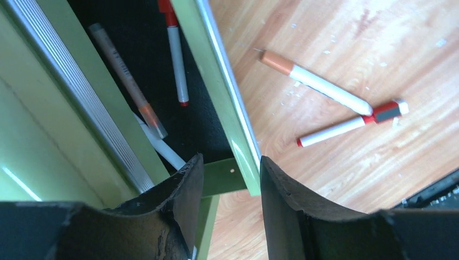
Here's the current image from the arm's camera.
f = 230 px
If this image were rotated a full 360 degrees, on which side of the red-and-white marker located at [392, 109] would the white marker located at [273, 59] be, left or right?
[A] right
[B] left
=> [B] left
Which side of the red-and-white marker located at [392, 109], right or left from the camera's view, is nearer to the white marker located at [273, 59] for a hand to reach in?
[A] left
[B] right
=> [A] left
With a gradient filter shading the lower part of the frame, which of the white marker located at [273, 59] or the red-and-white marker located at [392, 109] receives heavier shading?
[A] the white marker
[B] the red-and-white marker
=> [B] the red-and-white marker
